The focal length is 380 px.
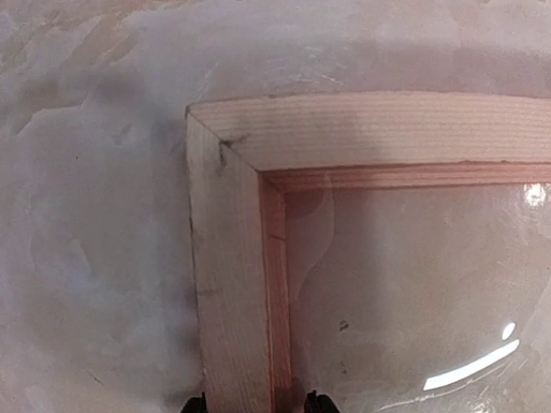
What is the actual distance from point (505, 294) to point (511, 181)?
0.03m

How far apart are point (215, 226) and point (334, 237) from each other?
0.112ft

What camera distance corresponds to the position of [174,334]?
0.328 feet

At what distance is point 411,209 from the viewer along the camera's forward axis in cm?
9.5

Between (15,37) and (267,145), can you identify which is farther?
(15,37)

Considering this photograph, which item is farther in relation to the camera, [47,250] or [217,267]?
[47,250]

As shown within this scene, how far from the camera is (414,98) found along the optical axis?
2.93 inches

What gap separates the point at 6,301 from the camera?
103 millimetres

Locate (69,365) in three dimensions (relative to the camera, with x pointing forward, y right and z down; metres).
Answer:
(0.103, -0.066, 0.051)

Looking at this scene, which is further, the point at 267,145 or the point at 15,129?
the point at 15,129

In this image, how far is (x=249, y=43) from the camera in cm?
9.5

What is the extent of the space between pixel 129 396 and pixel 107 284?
3.7 centimetres

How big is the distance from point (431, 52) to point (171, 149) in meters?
0.08

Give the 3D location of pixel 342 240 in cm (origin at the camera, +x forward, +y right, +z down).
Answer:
(9.6, 1.7, 0.9)

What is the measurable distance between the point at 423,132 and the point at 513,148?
0.02 m

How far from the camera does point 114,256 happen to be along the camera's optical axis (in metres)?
0.10

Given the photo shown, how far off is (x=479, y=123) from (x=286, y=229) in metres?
0.05

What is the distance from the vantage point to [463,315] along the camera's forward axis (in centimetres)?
9.5

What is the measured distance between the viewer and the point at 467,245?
0.310 ft

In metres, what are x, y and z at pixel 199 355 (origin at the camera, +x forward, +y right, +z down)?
(0.100, -0.021, 0.042)

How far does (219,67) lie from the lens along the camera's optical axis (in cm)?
9.6
